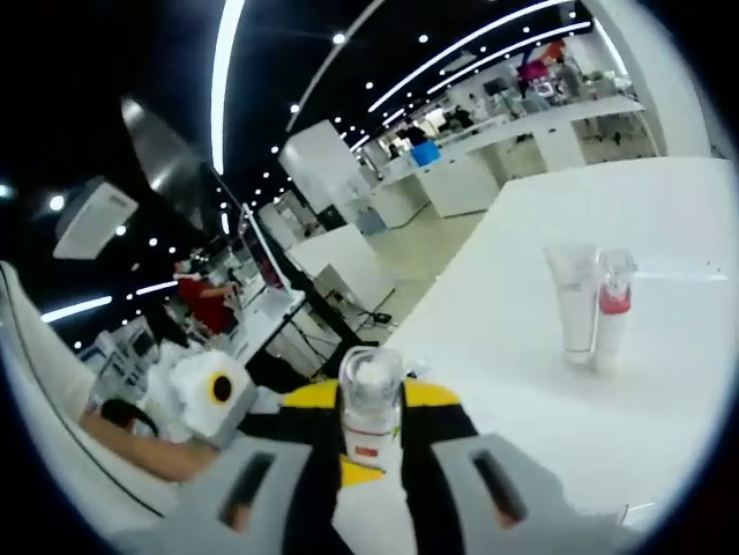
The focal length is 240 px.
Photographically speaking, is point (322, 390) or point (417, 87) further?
point (417, 87)

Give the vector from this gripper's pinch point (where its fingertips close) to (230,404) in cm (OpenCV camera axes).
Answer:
(-12.7, 5.0, 2.5)

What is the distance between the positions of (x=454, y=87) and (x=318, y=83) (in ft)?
11.570

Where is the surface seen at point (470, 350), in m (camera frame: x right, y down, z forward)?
(0.171, 0.131, 0.378)

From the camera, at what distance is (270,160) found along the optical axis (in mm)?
4641

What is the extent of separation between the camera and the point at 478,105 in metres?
4.216

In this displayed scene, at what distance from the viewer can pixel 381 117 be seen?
5120 mm

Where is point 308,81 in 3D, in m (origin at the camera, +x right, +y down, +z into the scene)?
(-0.932, -2.897, 2.676)

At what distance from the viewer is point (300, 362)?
5.963 feet

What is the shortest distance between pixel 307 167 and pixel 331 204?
881 millimetres

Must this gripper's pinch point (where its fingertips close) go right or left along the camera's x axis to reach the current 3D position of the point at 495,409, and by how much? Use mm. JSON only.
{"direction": "right", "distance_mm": 161}

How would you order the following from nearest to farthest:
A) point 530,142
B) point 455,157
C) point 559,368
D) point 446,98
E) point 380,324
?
point 559,368 < point 380,324 < point 455,157 < point 530,142 < point 446,98

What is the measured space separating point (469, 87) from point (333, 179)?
405.3 centimetres

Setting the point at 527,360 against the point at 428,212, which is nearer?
the point at 527,360

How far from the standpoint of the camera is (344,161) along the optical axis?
4435 mm

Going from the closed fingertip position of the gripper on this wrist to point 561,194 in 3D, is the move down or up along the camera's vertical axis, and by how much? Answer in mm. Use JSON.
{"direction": "up", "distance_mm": 300}

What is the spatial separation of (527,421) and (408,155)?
3.367m

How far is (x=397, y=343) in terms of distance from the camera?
510 millimetres

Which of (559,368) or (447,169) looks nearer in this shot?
(559,368)

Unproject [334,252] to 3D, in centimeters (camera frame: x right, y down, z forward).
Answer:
(-30.3, -18.5, 197.6)

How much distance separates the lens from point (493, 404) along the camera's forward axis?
0.273 m

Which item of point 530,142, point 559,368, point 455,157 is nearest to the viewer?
point 559,368

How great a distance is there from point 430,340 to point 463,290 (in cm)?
14.4

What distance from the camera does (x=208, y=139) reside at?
89.23 inches

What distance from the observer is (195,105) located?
61.25 inches

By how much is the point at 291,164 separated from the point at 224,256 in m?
2.292

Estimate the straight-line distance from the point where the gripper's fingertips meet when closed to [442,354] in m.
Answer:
0.321
